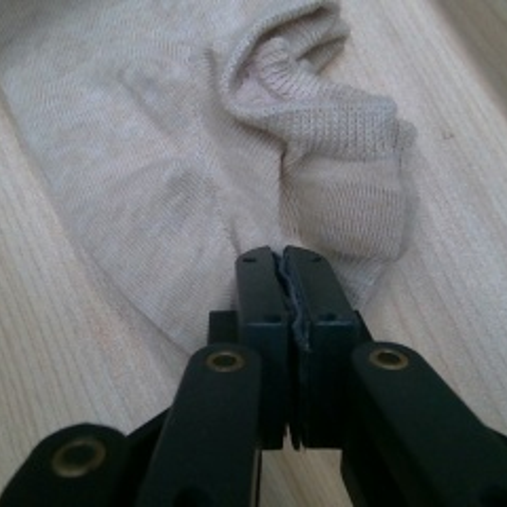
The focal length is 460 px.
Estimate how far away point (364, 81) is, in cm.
12.2
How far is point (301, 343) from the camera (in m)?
0.070
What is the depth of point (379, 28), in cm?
12.4
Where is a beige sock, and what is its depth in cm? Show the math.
Pixel: (214, 155)
Edges: (56, 204), (341, 43)
Size in the image = sqrt((341 - 56)^2 + (204 - 43)^2) = 327 px
True size: about 8.7 cm
Depth = focal length * true size / size in the image = 460 * 8.7 / 327 = 12.2 cm
